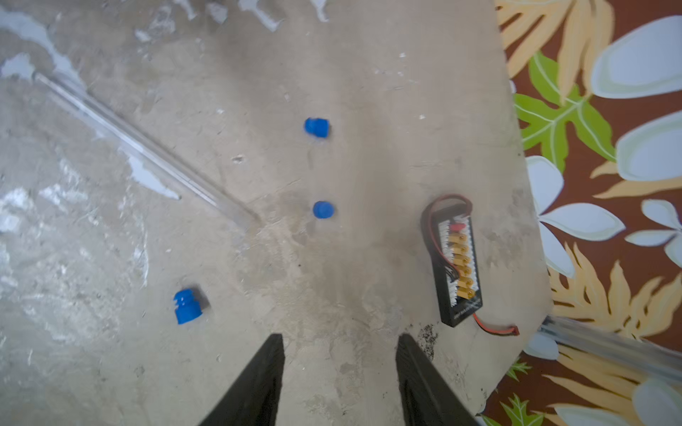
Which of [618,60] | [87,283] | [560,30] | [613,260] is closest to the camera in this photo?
[87,283]

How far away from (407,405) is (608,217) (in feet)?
1.65

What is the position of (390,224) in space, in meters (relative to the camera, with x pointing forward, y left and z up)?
(0.278, -0.059, -0.013)

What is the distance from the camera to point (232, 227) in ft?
0.66

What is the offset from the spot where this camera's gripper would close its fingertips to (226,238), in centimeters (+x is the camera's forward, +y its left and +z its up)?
(10.2, 9.4, 3.0)

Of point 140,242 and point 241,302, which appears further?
point 241,302

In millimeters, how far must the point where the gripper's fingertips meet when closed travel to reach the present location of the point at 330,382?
184

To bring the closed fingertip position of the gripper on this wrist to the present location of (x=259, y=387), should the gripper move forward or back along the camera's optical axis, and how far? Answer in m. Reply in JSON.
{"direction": "back", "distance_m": 0.027}

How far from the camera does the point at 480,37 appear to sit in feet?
1.18

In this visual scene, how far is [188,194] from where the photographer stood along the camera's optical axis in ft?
0.61

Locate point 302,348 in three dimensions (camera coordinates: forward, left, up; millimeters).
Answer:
(229, 35, -122)

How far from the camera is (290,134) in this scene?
0.730 ft

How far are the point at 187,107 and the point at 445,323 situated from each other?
35.6cm

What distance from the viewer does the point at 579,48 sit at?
1.101 ft

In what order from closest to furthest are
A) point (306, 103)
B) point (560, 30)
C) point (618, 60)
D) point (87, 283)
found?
point (87, 283), point (306, 103), point (618, 60), point (560, 30)

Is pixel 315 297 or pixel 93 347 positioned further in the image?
pixel 315 297

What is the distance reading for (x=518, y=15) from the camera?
375 mm

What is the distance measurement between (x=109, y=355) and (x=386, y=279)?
0.24 metres

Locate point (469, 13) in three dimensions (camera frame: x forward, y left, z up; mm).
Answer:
(347, -189, 269)

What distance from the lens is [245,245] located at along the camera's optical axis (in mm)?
205

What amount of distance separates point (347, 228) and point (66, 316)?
0.21 meters

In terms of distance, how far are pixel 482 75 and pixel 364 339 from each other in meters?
0.39

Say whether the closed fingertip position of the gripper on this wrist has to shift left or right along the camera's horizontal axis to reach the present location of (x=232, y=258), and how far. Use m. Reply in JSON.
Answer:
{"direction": "left", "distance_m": 0.090}

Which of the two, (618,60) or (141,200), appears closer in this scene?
(141,200)

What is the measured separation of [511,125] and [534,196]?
0.14 m

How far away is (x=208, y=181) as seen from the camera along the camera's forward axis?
0.19 meters

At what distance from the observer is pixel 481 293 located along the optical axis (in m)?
0.33
